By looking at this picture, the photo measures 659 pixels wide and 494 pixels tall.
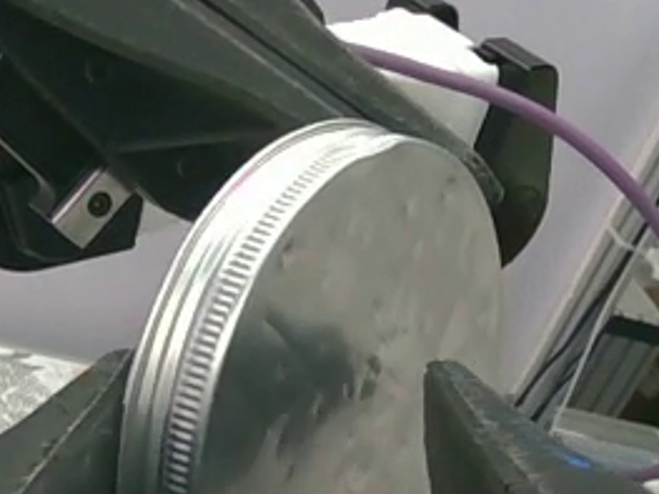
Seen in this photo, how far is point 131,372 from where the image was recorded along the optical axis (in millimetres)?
124

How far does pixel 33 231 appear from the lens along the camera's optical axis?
0.956ft

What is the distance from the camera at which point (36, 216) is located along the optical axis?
0.946 ft

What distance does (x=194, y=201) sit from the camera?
211 millimetres

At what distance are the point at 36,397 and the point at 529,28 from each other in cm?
51.4

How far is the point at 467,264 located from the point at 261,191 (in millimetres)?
50

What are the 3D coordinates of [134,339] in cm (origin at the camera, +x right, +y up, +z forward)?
(-18.6, -8.8, 92.8)

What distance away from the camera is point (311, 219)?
0.432 ft

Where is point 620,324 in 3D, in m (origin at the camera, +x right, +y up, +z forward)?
(0.327, -0.088, 1.120)

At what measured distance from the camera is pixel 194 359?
0.12 meters

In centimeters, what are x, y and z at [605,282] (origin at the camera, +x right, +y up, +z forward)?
(26.1, -3.3, 94.3)

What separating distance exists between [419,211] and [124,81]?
0.07m

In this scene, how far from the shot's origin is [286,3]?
6.64 inches

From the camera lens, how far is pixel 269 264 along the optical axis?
12.5 centimetres

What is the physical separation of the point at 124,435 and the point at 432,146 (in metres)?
0.07

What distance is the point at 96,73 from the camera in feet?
0.64

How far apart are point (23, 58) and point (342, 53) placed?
6.4cm
